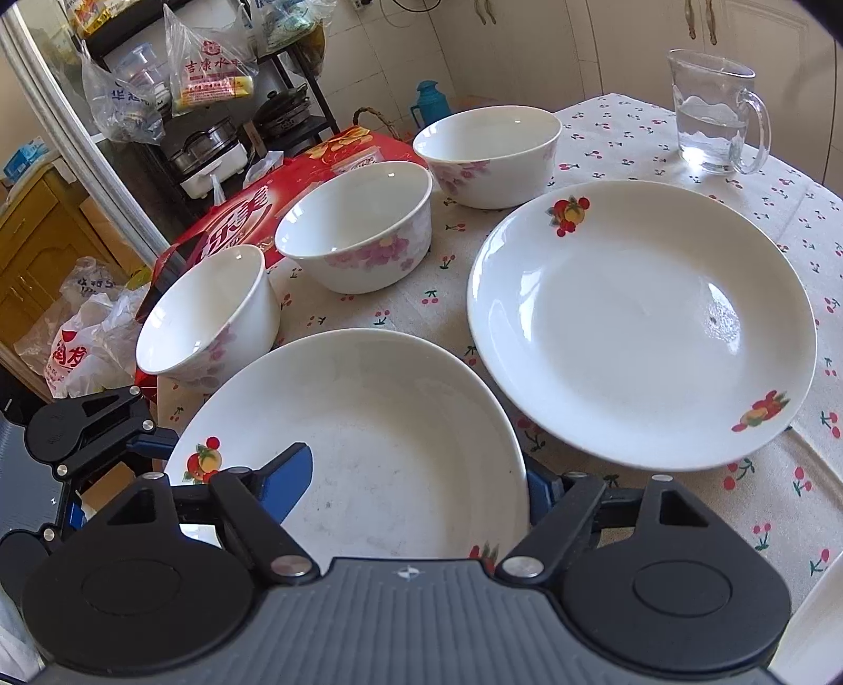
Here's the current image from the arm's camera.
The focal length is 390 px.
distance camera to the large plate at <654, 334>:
17.1 centimetres
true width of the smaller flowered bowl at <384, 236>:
8.4 centimetres
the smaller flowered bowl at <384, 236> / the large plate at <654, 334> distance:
15.1 centimetres
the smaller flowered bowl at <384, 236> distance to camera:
20.3 centimetres
